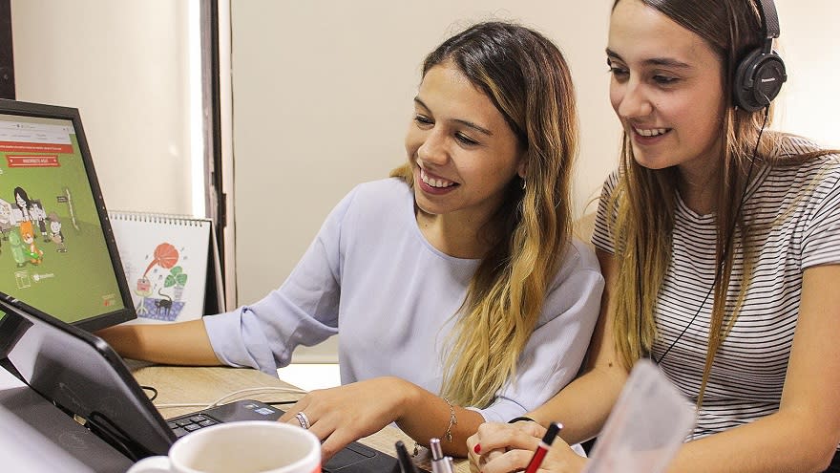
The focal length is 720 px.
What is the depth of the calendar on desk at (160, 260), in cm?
120.9
